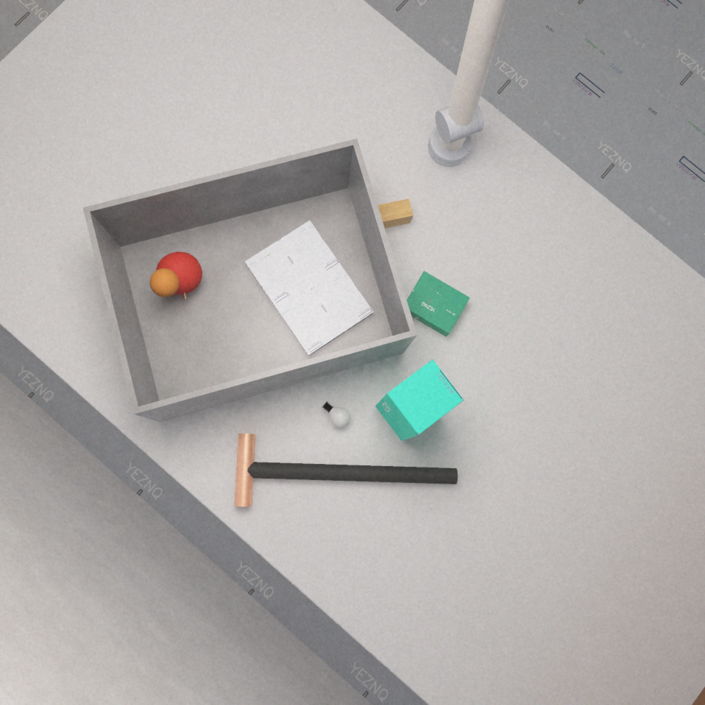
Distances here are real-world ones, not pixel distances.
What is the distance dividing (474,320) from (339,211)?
285 mm

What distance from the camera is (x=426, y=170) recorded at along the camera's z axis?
125.9cm

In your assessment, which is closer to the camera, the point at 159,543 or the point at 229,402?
the point at 229,402

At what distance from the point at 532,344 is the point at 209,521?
3.658 feet

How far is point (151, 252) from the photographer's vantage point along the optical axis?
1.21 meters

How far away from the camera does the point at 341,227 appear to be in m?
1.23

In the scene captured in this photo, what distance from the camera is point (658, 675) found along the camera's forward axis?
1.15 metres

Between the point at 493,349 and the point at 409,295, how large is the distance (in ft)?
0.54

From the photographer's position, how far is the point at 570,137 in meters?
2.21

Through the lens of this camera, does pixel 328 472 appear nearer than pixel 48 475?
Yes

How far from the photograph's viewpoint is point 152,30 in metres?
1.27

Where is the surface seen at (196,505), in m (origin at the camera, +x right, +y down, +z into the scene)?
(-0.415, 0.407, 1.986)

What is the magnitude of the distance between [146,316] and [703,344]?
911 millimetres

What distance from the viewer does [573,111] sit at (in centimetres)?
221.8

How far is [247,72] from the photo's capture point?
4.168 feet

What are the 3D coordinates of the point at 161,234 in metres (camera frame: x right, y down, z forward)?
(-0.308, -0.191, 1.208)

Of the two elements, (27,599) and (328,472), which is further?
(328,472)
